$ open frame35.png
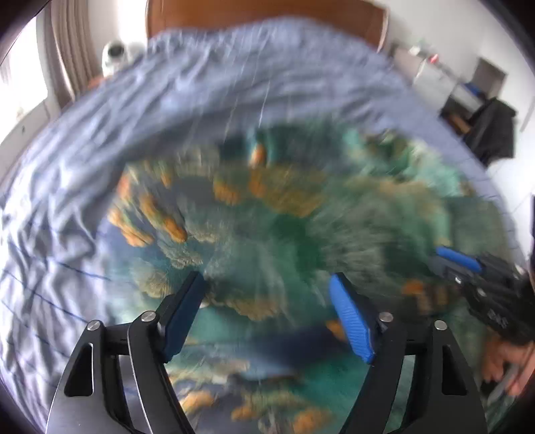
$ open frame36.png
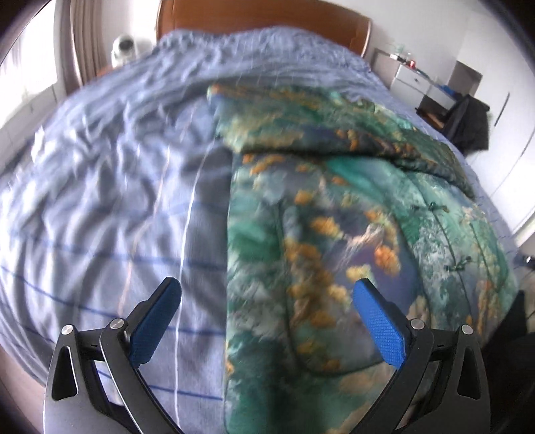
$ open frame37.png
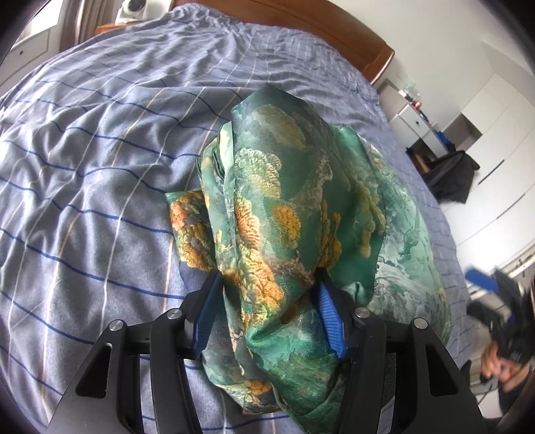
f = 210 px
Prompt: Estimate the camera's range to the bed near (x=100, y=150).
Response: The depth is 0.152 m.

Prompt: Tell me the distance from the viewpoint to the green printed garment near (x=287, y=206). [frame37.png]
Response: The green printed garment near (x=287, y=206) sits about 0.093 m away.

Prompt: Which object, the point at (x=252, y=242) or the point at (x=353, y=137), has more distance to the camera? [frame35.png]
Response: The point at (x=353, y=137) is the farther one.

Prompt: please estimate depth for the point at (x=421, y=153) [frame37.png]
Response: Roughly 1.697 m from the viewpoint.

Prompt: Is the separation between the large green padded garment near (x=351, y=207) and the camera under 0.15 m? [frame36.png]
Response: no

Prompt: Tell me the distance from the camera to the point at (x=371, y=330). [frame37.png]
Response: 0.062 m from the camera.

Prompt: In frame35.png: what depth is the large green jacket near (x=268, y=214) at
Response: About 0.172 m.

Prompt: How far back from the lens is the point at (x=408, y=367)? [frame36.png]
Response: Somewhere near 0.041 m.

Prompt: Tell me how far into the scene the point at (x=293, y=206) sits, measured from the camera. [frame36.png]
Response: About 0.184 m.

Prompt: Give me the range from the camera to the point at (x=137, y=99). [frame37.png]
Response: Somewhere near 0.199 m.

